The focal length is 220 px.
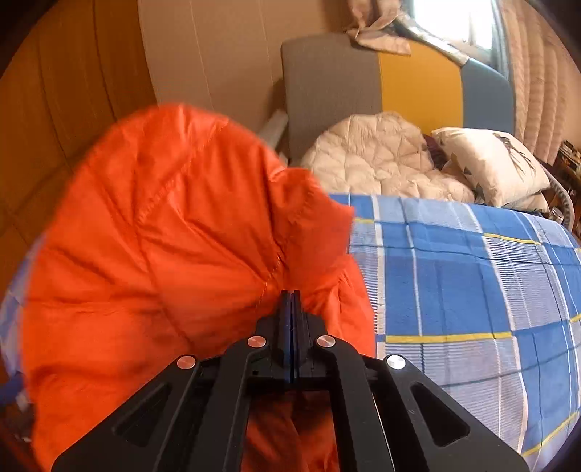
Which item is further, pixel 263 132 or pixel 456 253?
pixel 263 132

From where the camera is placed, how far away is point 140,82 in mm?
873

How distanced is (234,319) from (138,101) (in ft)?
4.932

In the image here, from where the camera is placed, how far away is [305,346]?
7.6 centimetres

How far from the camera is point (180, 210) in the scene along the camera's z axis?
0.126 meters

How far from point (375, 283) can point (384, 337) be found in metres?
0.057

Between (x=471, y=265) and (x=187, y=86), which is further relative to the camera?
(x=187, y=86)

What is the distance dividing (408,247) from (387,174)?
1.371 ft

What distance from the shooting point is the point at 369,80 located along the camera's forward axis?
634mm

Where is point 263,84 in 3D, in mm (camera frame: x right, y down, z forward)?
(-147, -843, 982)

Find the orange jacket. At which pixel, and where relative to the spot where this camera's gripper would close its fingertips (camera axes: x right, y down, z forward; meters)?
(174,247), offset (-0.071, -0.033, -0.008)

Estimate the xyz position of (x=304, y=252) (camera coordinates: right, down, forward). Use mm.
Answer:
(8, 6, 126)

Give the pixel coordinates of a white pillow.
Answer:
(498, 163)

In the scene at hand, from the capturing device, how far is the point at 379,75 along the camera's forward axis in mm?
612

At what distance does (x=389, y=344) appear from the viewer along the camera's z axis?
0.166 metres

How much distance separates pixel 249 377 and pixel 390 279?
0.625 ft

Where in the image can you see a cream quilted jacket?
(378, 160)

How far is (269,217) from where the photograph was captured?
0.131 meters

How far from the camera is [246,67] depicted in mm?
916

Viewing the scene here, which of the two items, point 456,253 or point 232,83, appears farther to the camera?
point 232,83
